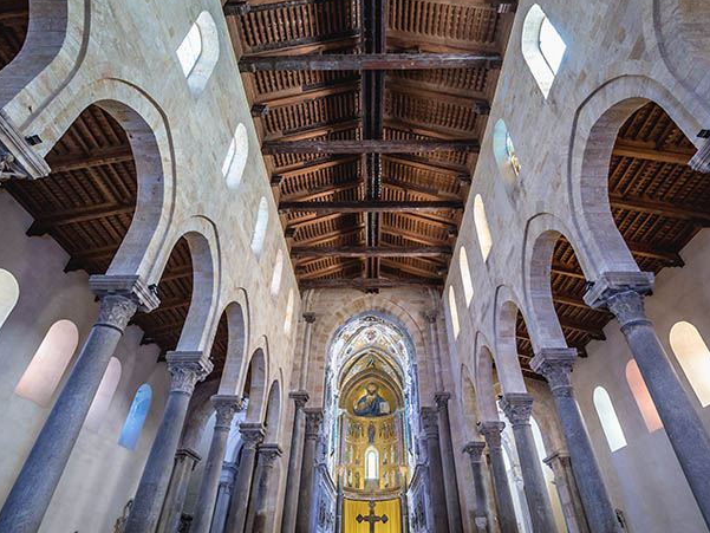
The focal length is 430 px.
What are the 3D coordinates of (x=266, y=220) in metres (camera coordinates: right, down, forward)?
(-2.52, -1.33, 12.46)

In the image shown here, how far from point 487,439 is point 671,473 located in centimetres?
451

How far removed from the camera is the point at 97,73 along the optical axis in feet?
16.8

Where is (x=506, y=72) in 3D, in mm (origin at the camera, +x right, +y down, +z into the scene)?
(3325, -4252, 9229)

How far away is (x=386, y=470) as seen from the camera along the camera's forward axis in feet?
114

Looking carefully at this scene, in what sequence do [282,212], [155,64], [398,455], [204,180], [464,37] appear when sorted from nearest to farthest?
[155,64]
[204,180]
[464,37]
[282,212]
[398,455]

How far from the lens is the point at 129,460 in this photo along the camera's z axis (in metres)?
14.0

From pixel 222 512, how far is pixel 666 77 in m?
19.5

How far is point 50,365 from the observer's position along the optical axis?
410 inches

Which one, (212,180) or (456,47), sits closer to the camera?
(212,180)

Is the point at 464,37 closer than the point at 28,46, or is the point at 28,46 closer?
the point at 28,46

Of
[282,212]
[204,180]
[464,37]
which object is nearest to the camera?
[204,180]

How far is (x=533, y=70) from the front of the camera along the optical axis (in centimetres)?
791

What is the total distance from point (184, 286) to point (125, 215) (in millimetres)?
3352

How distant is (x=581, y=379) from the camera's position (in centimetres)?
1442

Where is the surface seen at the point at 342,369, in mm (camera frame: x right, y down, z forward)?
(-796, 6633, 28120)

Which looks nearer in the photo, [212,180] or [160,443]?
[160,443]

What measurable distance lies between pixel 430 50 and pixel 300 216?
6.88 metres

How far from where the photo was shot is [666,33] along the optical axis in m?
4.43

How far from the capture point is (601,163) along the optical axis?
19.9 ft

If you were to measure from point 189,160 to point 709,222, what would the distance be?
10136 millimetres

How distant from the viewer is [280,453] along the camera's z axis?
534 inches

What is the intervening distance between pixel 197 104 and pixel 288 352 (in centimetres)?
993
